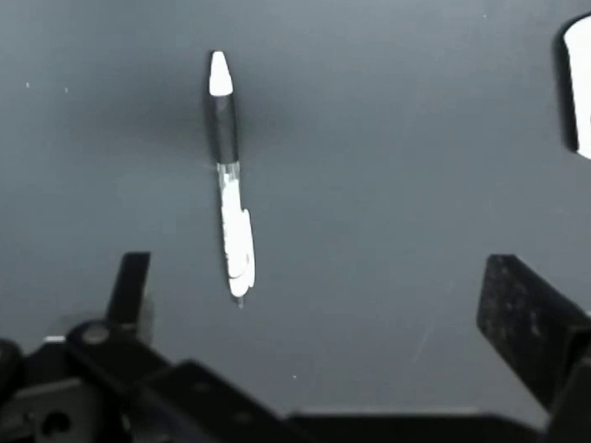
Nearer to camera: pixel (147, 246), or pixel (253, 366)?
=> pixel (147, 246)
I need to know which is nearer the camera, pixel (468, 40) or pixel (409, 345).
=> pixel (468, 40)
So how far away from us is pixel (111, 231) in this picture (cm)? Leave out the unit.
=> 31.1
